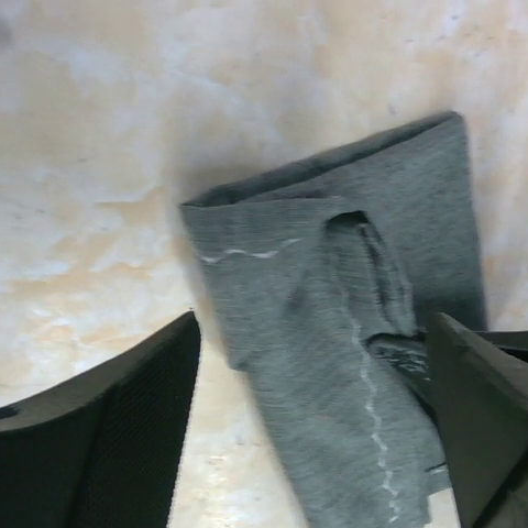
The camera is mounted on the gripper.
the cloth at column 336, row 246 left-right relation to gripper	Right.
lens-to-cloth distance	22.7cm.
